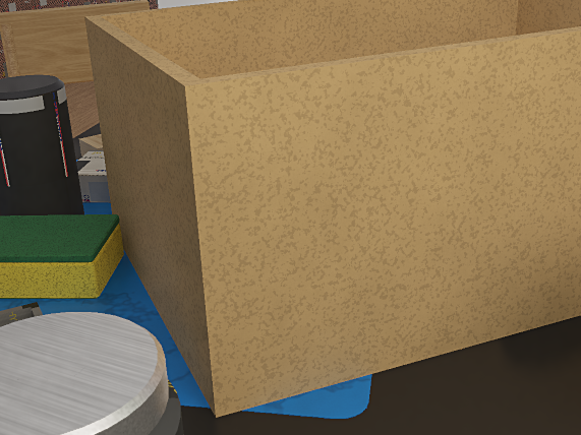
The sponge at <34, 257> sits 491 mm from the camera.
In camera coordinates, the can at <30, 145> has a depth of 554 mm.
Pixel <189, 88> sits 318 mm from the camera.
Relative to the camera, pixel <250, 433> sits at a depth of 371 mm.
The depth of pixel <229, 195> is 343 mm.
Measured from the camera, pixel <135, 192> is 477 mm away.
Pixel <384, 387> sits 403 mm from the camera.
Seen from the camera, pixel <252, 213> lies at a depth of 351 mm.
